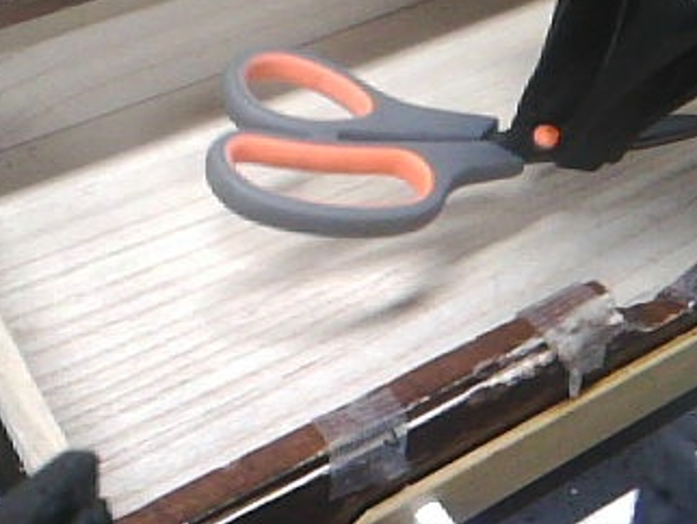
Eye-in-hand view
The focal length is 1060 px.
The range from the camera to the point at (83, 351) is 34 cm.
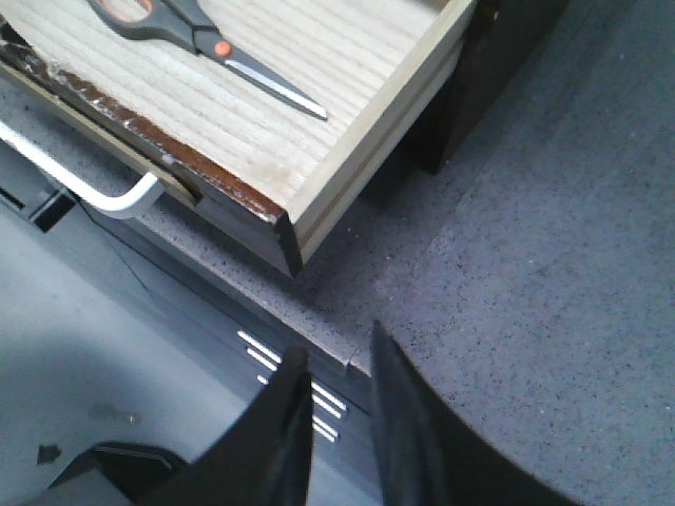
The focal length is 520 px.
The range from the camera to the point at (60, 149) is 43 cm.
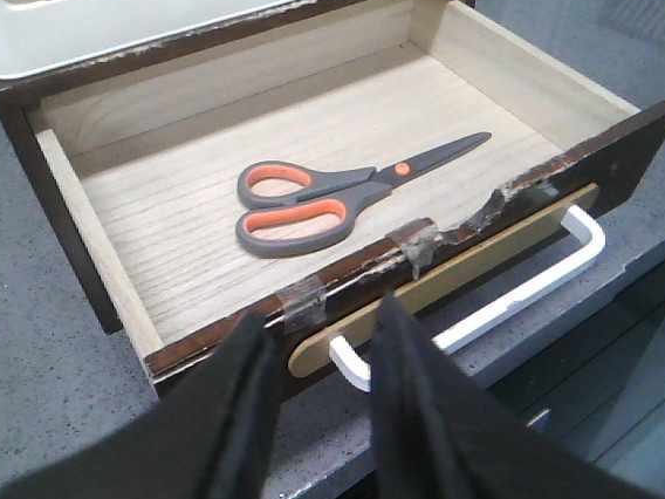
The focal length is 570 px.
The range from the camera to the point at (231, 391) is 8 cm.
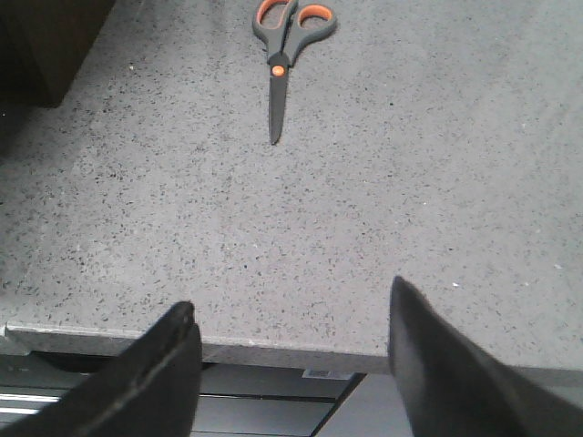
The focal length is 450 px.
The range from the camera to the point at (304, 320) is 27 cm.
